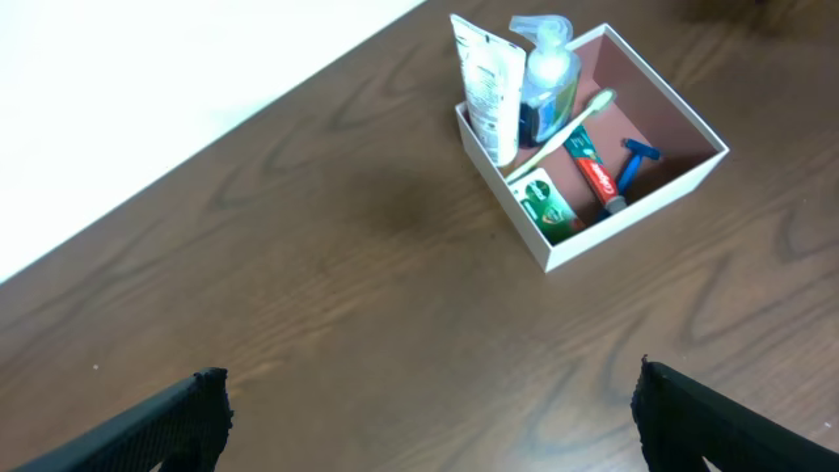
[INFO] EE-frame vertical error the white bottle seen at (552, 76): 3.1 cm up
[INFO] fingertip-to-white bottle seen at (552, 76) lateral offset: 12.8 cm to the right
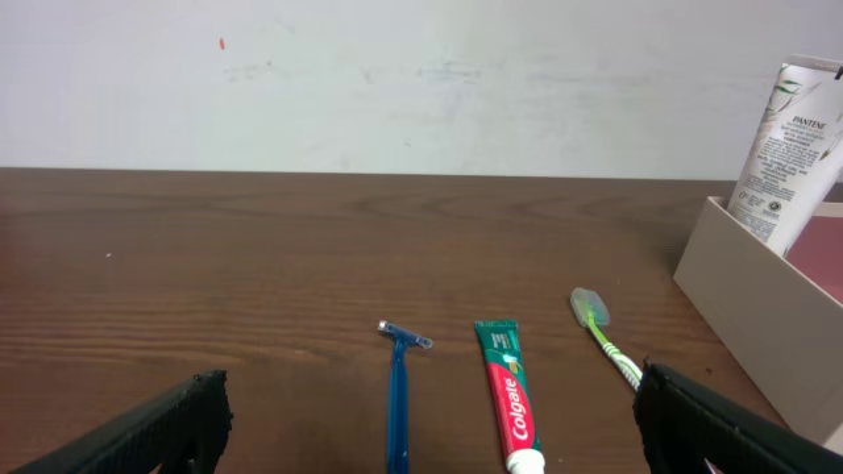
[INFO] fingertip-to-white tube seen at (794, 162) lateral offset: 27.3 cm to the right
